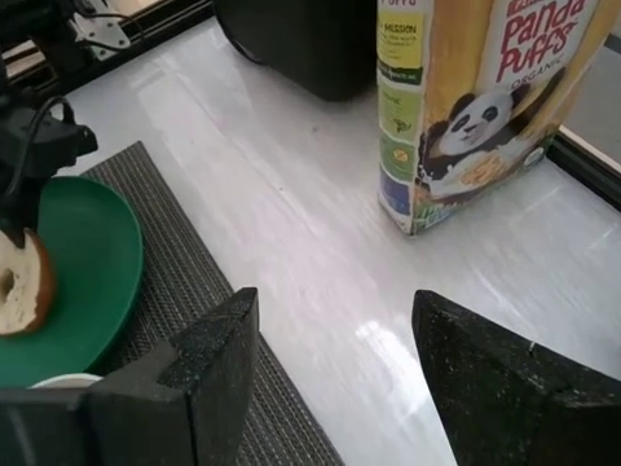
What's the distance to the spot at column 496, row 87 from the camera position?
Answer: Looks like 27.8 cm.
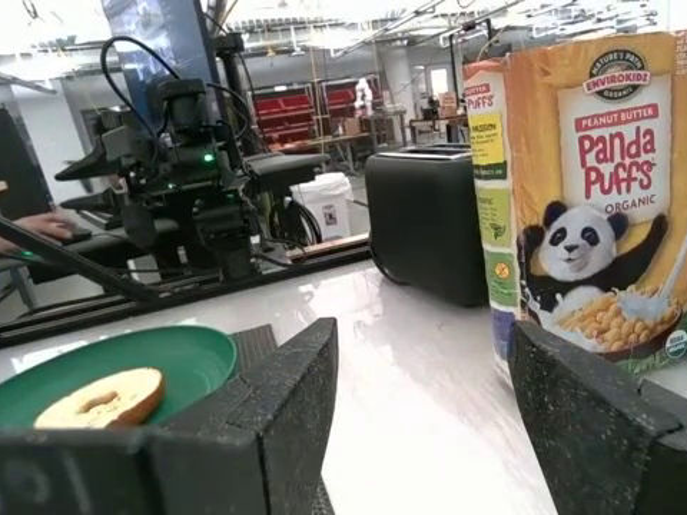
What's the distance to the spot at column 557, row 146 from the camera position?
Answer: Looks like 30.0 cm.
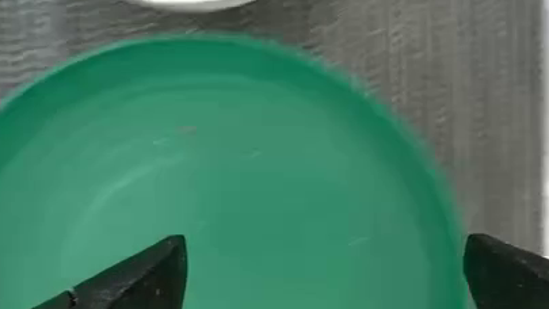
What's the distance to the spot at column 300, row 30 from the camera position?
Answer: Looks like 23.0 cm.
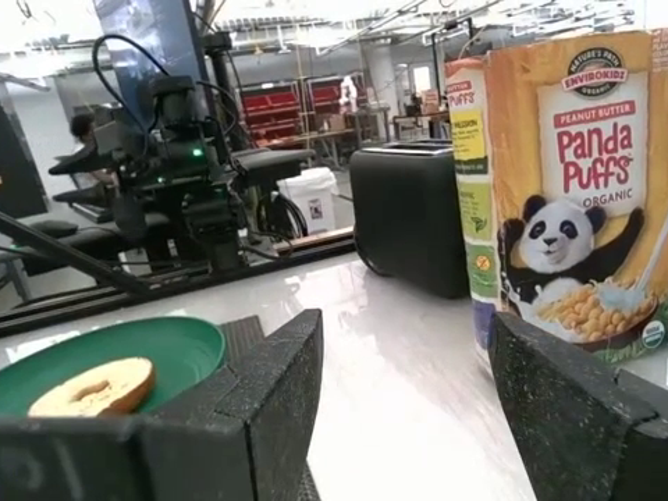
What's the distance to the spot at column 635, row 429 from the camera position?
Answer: Looks like 5.6 cm.
